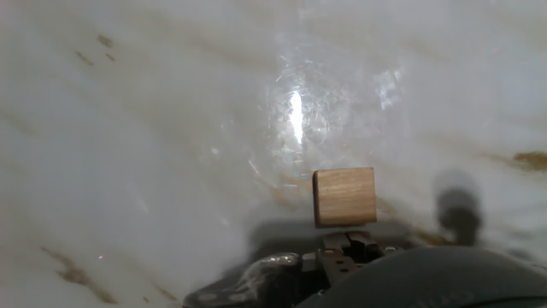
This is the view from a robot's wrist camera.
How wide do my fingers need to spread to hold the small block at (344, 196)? 1.3 in
